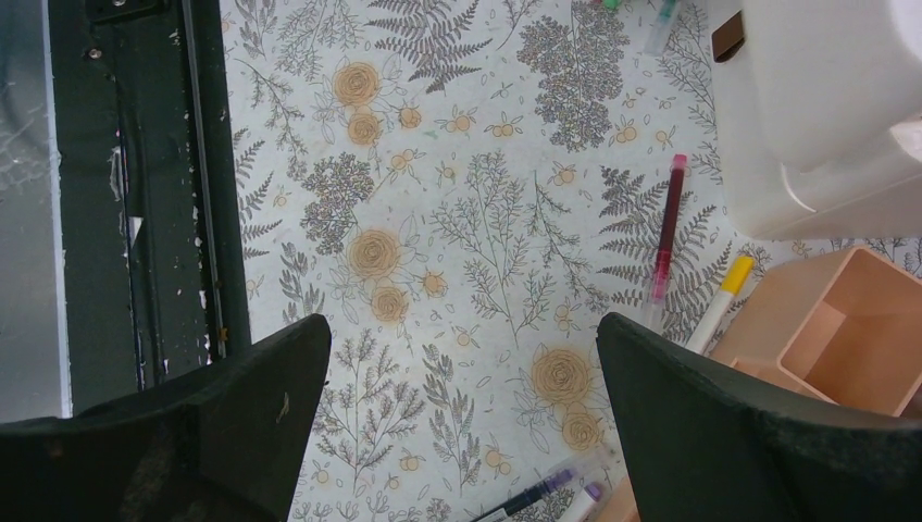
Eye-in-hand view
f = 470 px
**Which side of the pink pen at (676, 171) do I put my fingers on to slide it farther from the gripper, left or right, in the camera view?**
Left

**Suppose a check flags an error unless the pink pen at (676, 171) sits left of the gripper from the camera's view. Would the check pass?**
No

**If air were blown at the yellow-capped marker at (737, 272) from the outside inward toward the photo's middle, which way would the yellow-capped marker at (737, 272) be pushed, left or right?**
Left

